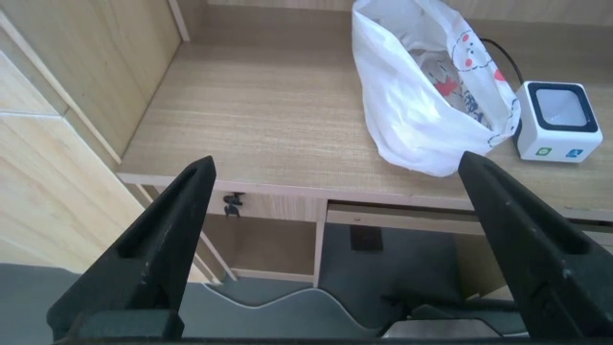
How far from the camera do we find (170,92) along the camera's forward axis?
1.840 ft

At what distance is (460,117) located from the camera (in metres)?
0.375

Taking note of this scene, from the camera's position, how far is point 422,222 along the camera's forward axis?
56.0 centimetres

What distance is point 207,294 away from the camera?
3.497ft

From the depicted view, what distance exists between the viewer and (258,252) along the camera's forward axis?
1011mm

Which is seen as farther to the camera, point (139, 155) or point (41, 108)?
point (139, 155)

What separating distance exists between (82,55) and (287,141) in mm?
286

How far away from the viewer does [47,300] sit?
1067 mm

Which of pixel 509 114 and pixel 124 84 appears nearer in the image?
pixel 509 114

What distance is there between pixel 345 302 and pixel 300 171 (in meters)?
0.725

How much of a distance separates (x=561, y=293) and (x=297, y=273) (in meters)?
0.947

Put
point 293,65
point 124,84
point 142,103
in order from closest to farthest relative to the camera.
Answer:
1. point 124,84
2. point 142,103
3. point 293,65

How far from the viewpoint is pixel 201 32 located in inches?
26.12

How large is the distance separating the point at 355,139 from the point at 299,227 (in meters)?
0.604

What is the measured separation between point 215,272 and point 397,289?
0.598 metres

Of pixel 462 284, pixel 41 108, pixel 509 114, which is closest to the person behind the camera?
pixel 41 108

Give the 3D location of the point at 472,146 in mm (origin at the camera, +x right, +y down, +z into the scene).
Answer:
(219, -42, 410)

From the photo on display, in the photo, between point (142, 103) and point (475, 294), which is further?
point (475, 294)

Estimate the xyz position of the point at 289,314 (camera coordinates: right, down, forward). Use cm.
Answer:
(-4.2, 43.8, 102.9)

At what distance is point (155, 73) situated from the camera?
558 millimetres

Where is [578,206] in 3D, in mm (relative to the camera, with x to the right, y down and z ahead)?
(389, 39, 447)

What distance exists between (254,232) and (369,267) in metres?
0.418

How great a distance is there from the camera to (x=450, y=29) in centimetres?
52.5
